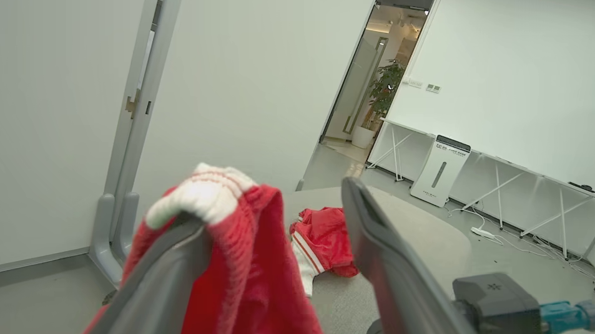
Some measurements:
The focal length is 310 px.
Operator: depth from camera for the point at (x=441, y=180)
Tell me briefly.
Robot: Close to 11 feet.
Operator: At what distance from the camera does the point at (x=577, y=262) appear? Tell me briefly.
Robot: Its depth is about 10 feet.
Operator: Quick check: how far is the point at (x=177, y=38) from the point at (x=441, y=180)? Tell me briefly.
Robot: About 11 feet apart.
